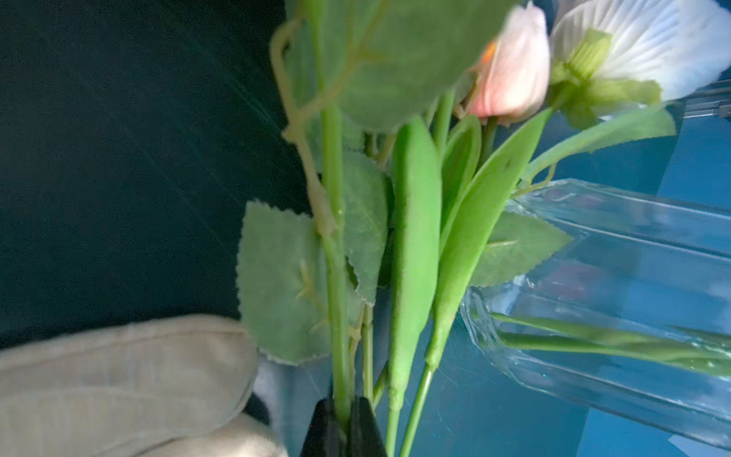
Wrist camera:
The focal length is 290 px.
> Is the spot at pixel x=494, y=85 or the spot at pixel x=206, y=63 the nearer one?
spot at pixel x=206, y=63
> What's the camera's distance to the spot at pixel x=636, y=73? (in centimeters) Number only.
12.8
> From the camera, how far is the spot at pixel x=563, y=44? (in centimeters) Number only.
12.5
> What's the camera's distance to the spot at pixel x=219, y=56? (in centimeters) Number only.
8.1
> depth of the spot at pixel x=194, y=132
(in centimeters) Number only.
8.0
